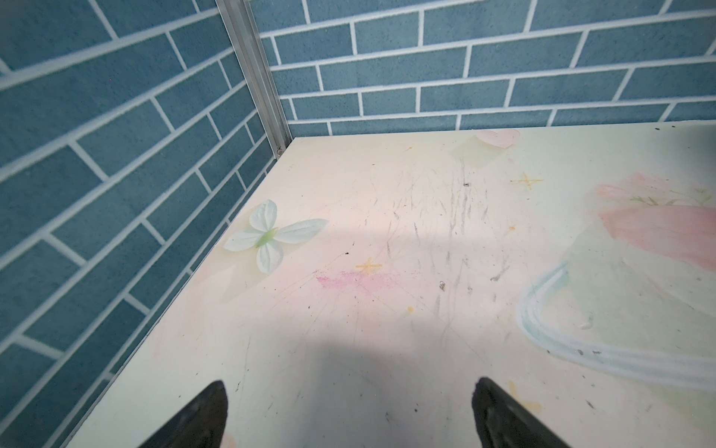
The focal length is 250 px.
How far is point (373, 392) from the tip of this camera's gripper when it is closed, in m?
0.084

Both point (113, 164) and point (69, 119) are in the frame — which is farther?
point (113, 164)

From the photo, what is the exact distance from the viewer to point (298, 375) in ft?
0.590

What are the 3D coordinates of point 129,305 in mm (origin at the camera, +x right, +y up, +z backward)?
(-229, -61, -263)

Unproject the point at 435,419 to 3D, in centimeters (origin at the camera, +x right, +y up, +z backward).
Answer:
(5.2, -9.9, -15.0)

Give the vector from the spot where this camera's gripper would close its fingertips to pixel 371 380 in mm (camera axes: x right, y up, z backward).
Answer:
(16, -36, -76)

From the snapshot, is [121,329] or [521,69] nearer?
[121,329]

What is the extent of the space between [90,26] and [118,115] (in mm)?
65

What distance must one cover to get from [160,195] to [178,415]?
282 mm

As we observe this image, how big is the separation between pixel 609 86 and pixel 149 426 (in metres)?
0.567

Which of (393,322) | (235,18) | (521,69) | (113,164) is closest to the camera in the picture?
(393,322)

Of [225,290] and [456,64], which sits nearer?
[225,290]

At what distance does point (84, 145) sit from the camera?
21.7 cm

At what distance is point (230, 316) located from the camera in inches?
8.76

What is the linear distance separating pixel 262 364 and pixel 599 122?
49.3 centimetres

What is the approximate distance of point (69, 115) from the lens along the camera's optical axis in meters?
0.206

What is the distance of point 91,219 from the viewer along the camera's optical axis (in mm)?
225

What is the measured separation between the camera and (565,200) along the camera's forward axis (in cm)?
24.7

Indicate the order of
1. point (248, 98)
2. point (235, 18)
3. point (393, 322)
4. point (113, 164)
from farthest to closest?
1. point (248, 98)
2. point (235, 18)
3. point (113, 164)
4. point (393, 322)

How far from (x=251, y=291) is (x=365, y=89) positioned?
0.314m

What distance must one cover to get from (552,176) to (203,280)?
382mm

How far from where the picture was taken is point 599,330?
0.168m

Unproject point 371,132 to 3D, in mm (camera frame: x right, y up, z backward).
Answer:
(38, 171, -421)

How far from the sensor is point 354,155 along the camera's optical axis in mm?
364

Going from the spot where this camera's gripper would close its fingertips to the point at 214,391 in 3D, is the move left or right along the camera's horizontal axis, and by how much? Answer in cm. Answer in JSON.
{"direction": "left", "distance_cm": 4.6}

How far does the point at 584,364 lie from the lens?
157 millimetres

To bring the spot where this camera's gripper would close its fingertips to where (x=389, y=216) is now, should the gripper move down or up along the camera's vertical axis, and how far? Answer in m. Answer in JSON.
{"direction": "up", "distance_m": 0.076}
